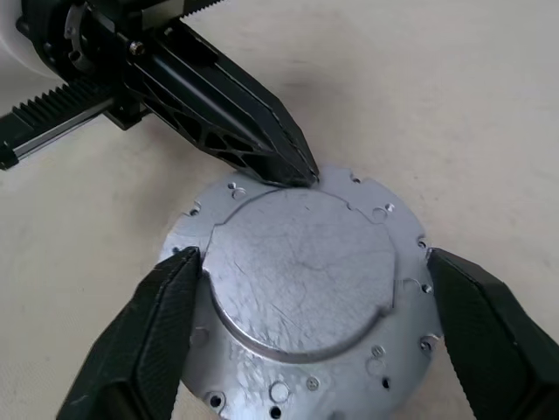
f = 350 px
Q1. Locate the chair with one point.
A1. No chair in view.

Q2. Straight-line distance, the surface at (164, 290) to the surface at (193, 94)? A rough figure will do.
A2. 0.07 m.

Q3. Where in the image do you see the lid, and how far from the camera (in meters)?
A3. (301, 290), 0.09 m

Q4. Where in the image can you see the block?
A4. Block not visible.

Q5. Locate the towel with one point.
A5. No towel visible.

